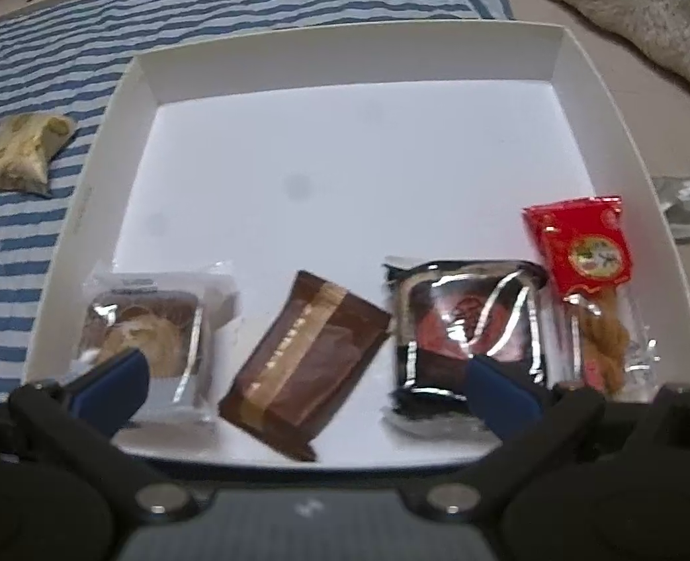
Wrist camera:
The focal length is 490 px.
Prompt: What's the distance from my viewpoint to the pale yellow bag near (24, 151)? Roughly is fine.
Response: 0.30 meters.

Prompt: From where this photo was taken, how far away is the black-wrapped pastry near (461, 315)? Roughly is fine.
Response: 0.23 meters.

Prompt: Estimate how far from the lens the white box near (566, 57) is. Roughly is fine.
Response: 0.30 meters.

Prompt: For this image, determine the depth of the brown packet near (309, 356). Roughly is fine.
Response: 0.24 meters.

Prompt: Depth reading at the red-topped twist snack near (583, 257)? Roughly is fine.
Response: 0.23 meters.

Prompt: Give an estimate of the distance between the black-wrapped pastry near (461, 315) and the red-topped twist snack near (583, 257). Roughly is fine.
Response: 0.08 meters.

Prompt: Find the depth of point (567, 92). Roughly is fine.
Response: 0.31 meters.

